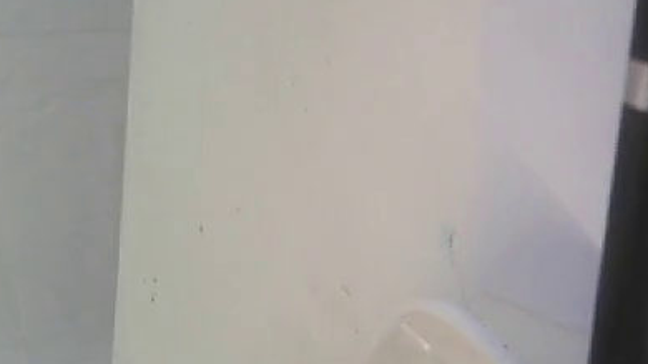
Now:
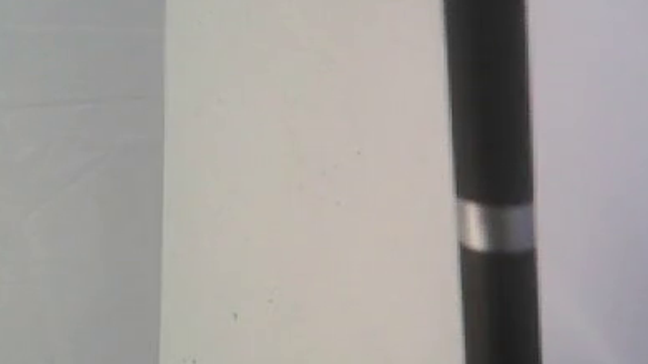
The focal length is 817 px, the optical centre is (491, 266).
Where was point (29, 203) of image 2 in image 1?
[45, 125]
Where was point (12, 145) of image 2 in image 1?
[32, 67]
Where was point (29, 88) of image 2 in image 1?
[50, 13]
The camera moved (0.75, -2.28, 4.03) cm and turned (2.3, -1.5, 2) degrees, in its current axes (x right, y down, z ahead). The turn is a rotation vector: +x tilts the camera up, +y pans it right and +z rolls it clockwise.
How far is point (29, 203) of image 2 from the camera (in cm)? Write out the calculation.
Match in image 1: (45, 125)
Lens distortion: small
With the camera's turn undone = (45, 125) rotated by (-2.3, 1.5, -2) degrees = (71, 175)
Shift in x = 71 - 29 = 42 px
Pixels from centre = 71 - 491 = -420 px
Depth = (focal length · move right - pixels from centre · move ahead) / shift = (817 · 0.75 - (-420) · 4.03) / 42 = (612.75 - (-1692.6)) / 42 = 2305.35 / 42 = 54.9 cm
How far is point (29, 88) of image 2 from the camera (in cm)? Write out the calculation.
Match in image 1: (50, 13)
Lens distortion: small
With the camera's turn undone = (50, 13) rotated by (-2.3, 1.5, -2) degrees = (74, 66)
Shift in x = 74 - 29 = 45 px
Pixels from centre = 74 - 491 = -417 px
Depth = (focal length · move right - pixels from centre · move ahead) / shift = (817 · 0.75 - (-417) · 4.03) / 45 = (612.75 - (-1680.51)) / 45 = 2293.26 / 45 = 51.0 cm
